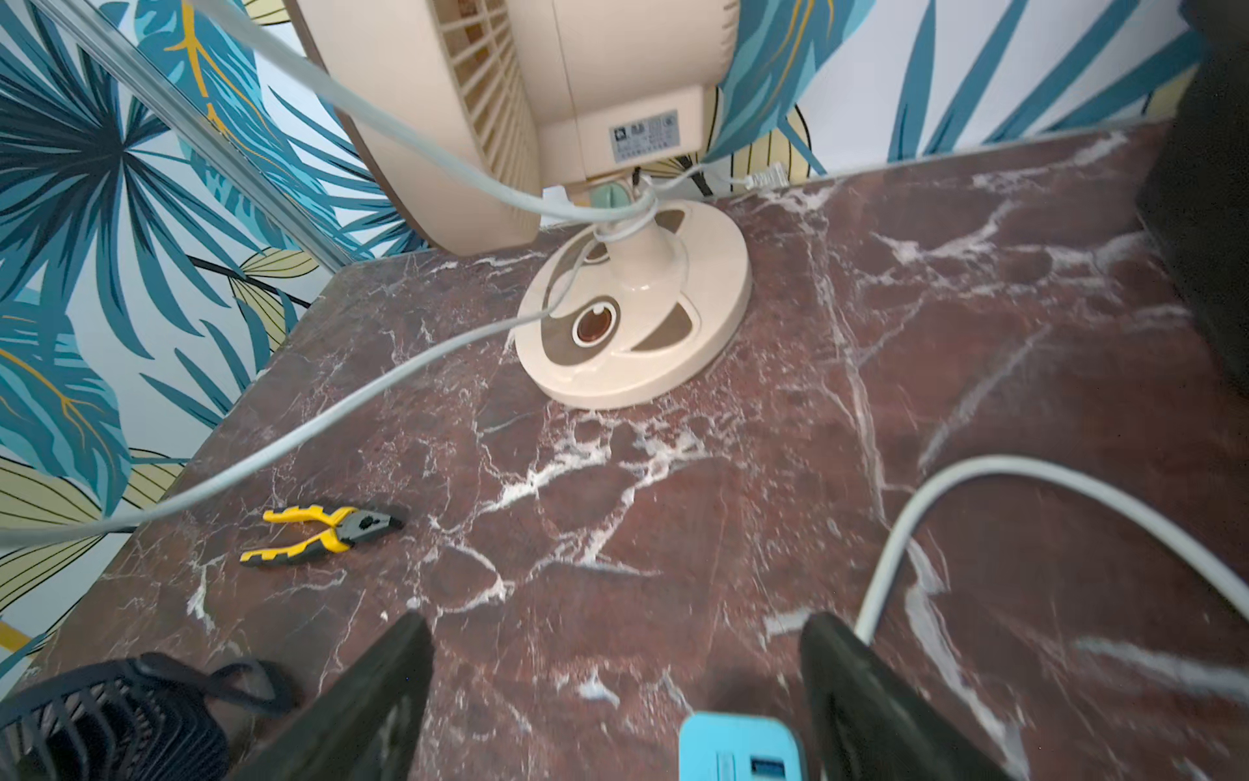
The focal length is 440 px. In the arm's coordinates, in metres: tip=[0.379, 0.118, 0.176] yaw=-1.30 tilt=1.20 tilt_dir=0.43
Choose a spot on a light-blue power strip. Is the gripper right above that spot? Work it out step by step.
Light-blue power strip: at (735, 746)
Where the gripper would land: (729, 710)
Error right in the picture ≈ 0.001 m
Error up in the picture ≈ -0.012 m
Picture right, in the arm's axes = (cos(yaw), sin(yaw)) = (cos(-1.30), sin(-1.30)) = (0.267, -0.964)
Picture up, in the arm's axes = (-sin(yaw), cos(yaw)) = (0.964, 0.267)
Move = error right × picture right + error up × picture up = 0.001 × (0.267, -0.964) + (-0.012) × (0.964, 0.267) = (-0.011, -0.004) m
Goal = tip + move = (0.379, 0.118) + (-0.011, -0.004) = (0.368, 0.114) m
Distance to move = √((-0.011)² + (-0.004)²) = 0.012 m
Lined up (within 0.02 m)? 0.012 < 0.02, so yes
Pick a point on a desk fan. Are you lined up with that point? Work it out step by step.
Desk fan: at (557, 90)
Where the gripper would land: (729, 710)
Error right in the picture ≈ -0.021 m
Error up in the picture ≈ 0.237 m
Picture right, in the arm's axes = (cos(yaw), sin(yaw)) = (cos(-1.30), sin(-1.30)) = (0.267, -0.964)
Picture up, in the arm's axes = (-sin(yaw), cos(yaw)) = (0.964, 0.267)
Move = error right × picture right + error up × picture up = -0.021 × (0.267, -0.964) + 0.237 × (0.964, 0.267) = (0.223, 0.084) m
Goal = tip + move = (0.379, 0.118) + (0.223, 0.084) = (0.602, 0.202) m
Distance to move = √(0.223² + 0.084²) = 0.238 m
Lined up (within 0.02 m)? 0.238 ≥ 0.02, so no
